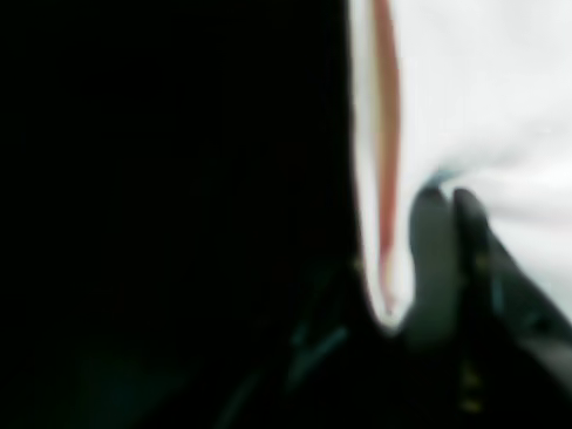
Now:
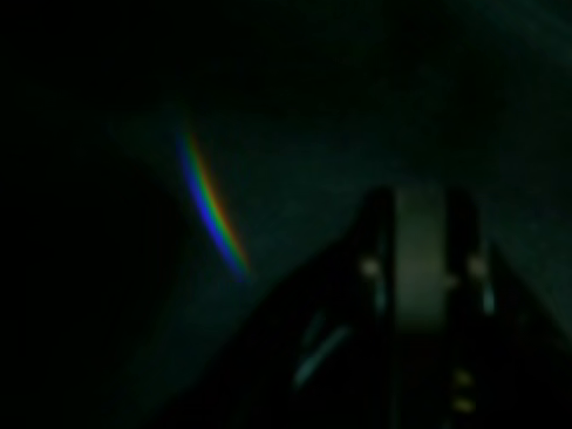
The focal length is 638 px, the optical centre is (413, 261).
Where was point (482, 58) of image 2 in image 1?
[189, 9]
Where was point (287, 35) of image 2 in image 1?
[3, 10]
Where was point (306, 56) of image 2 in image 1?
[24, 26]
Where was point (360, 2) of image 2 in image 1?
out of view
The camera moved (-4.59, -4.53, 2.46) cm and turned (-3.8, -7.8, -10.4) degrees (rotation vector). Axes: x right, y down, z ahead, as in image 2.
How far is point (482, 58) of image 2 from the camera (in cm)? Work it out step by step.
Same point in image 1: (189, 9)
Lens distortion: small
Without the rotation = (189, 9) rotated by (3.8, 7.8, 10.4) degrees = (329, -61)
Shift in x = 329 - 482 = -153 px
Pixels from centre = 329 - 413 = -84 px
Depth = (focal length · move right - pixels from centre · move ahead) / shift = (638 · (-4.59) - (-84) · 2.46) / (-153) = (-2928.42 - (-206.64)) / (-153) = -2721.78 / (-153) = 17.8 cm
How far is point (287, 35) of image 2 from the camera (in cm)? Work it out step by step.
Same point in image 1: (3, 10)
Lens distortion: small
Without the rotation = (3, 10) rotated by (3.8, 7.8, 10.4) degrees = (158, -81)
Shift in x = 158 - 287 = -129 px
Pixels from centre = 158 - 413 = -255 px
Depth = (focal length · move right - pixels from centre · move ahead) / shift = (638 · (-4.59) - (-255) · 2.46) / (-129) = (-2928.42 - (-627.3)) / (-129) = -2301.12 / (-129) = 17.8 cm
